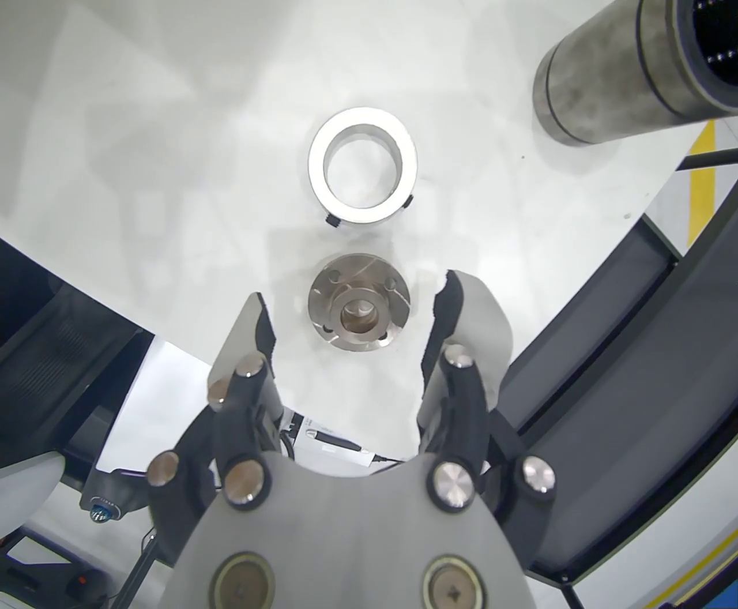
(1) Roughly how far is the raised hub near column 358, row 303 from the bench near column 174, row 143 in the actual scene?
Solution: 12.1 centimetres
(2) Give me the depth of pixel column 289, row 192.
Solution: 13.9 centimetres
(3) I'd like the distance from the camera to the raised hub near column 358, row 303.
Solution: 13.1 centimetres
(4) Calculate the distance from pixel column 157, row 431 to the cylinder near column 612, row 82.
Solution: 65.8 centimetres
